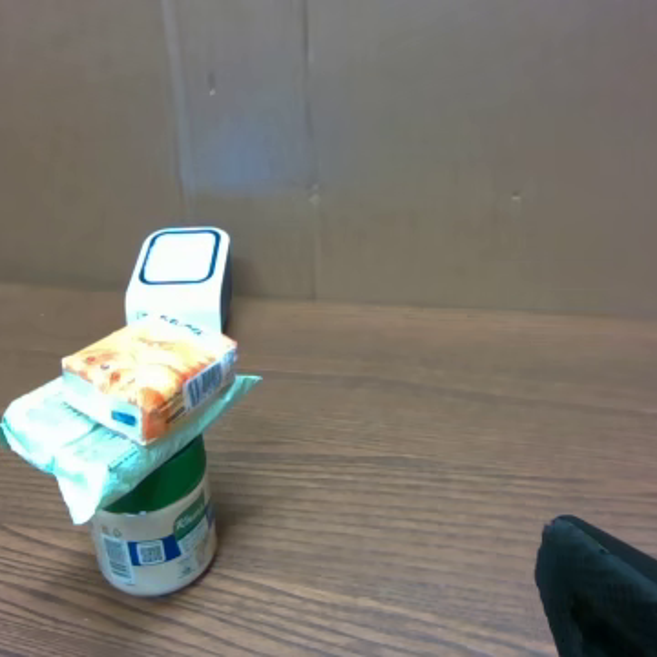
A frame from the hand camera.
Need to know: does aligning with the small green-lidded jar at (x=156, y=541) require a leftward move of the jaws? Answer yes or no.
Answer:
Yes
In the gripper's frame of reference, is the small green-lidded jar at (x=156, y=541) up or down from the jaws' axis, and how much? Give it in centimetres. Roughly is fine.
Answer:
15 cm down
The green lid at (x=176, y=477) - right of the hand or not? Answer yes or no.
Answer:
No
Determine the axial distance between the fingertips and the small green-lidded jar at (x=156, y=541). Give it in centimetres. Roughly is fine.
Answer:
15 cm
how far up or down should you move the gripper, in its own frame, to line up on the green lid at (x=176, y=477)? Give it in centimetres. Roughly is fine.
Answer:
12 cm down
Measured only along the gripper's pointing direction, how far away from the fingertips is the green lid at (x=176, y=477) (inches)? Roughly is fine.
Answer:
6 in
